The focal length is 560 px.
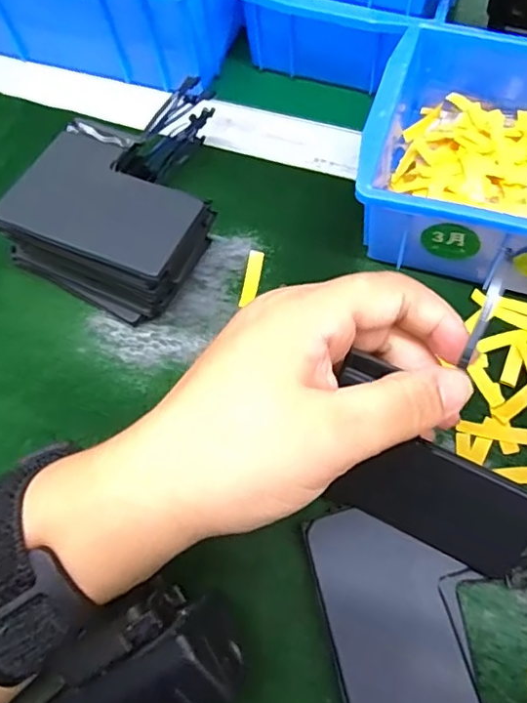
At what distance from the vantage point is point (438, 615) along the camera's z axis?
0.222 metres

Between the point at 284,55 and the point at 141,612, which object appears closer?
the point at 141,612

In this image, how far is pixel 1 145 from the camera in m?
0.364

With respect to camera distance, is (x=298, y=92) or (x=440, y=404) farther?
(x=298, y=92)

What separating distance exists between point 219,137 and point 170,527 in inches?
10.26

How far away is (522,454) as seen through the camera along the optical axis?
256 millimetres

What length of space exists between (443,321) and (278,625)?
14.1 cm

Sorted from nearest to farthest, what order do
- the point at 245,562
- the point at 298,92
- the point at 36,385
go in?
the point at 245,562
the point at 36,385
the point at 298,92

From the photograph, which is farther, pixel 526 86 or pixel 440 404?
pixel 526 86

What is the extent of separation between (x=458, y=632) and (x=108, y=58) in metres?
0.379

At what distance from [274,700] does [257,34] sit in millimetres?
366

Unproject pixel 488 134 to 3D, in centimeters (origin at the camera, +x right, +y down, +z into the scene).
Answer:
(12.4, -12.0, 29.0)

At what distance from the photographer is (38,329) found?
1.004ft

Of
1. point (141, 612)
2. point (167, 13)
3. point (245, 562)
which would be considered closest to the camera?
point (141, 612)

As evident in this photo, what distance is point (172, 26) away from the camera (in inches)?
13.12

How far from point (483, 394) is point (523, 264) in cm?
6.7

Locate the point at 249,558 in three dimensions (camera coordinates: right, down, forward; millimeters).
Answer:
(-5, 86, 248)

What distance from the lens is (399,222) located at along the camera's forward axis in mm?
264

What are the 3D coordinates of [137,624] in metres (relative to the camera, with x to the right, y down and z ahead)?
(-0.039, 0.086, 0.194)

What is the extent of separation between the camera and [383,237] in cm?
28.0

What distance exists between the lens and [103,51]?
0.364 meters

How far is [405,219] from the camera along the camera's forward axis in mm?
260

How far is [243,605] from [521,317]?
191mm
